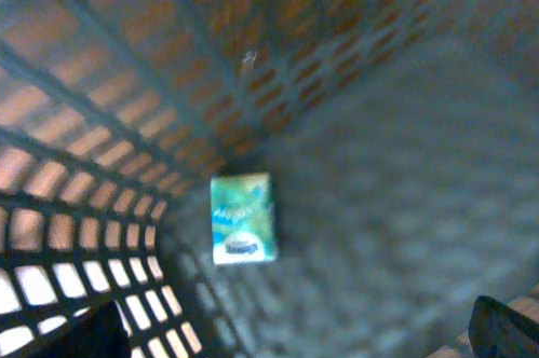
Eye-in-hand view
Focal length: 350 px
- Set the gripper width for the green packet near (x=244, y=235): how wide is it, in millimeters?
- Just about 53 millimeters.
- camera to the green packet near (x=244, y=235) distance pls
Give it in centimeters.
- It's roughly 29.8 centimeters from the lens.
